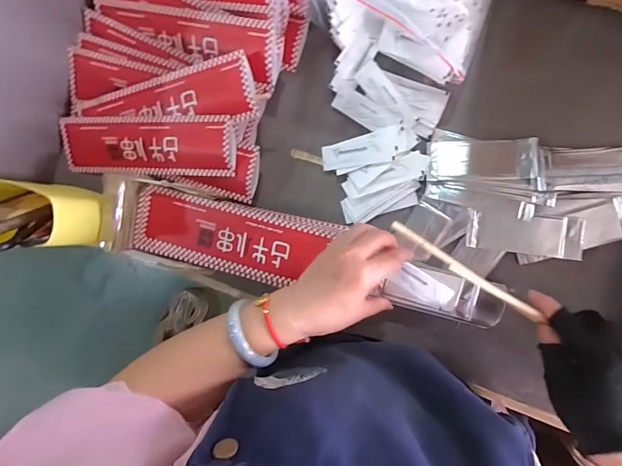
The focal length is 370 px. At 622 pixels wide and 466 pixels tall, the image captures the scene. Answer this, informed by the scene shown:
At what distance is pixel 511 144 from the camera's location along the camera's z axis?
41.0cm

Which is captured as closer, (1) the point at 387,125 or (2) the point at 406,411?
(2) the point at 406,411

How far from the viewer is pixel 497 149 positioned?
1.358ft

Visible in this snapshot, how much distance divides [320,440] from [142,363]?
19.9cm

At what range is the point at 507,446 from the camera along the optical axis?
0.826 ft

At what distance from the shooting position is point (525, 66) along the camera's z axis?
399mm

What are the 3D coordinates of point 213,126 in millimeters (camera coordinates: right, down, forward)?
(-116, -130, 464)

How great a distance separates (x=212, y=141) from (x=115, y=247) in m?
0.181

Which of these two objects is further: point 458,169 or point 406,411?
point 458,169

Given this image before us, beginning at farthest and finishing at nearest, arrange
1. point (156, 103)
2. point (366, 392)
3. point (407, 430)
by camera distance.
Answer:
1. point (156, 103)
2. point (366, 392)
3. point (407, 430)

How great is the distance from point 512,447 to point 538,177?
28.1 cm

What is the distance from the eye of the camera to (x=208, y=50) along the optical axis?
0.472 m

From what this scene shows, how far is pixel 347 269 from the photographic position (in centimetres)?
34.1

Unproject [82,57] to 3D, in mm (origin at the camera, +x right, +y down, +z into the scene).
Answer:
(-312, -241, 544)

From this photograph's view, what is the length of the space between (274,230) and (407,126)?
0.658 feet

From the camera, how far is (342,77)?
45.6 centimetres

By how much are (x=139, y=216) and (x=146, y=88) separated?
16.6 cm

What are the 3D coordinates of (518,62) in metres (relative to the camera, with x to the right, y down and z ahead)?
(0.235, -0.193, 0.400)

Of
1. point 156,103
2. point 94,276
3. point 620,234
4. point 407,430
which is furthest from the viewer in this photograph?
point 94,276

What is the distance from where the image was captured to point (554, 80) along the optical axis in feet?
1.298

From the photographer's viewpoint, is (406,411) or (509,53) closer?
(406,411)

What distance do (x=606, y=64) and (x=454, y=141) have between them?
0.179 meters

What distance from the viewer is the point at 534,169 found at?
15.55 inches
